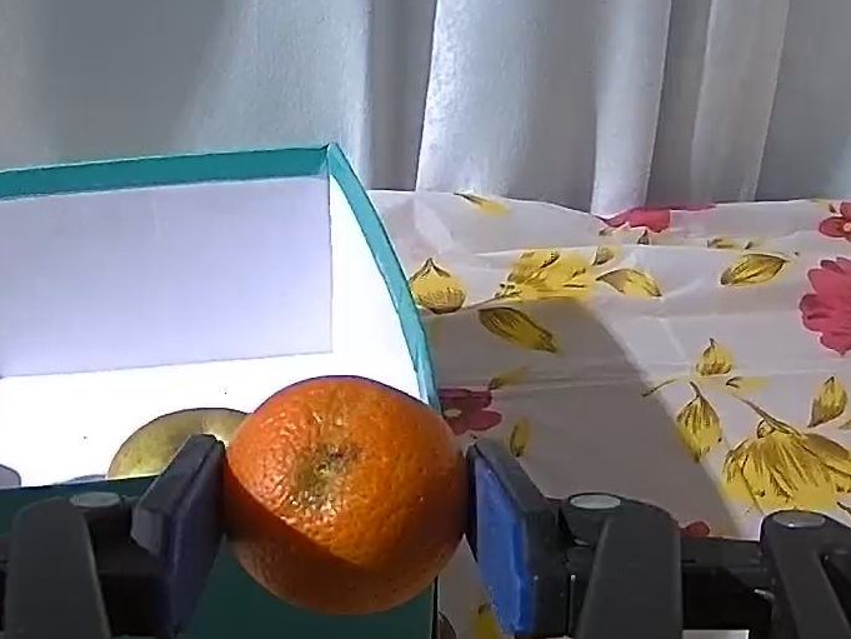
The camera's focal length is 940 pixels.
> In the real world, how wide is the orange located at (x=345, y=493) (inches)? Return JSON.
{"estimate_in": 1.2}
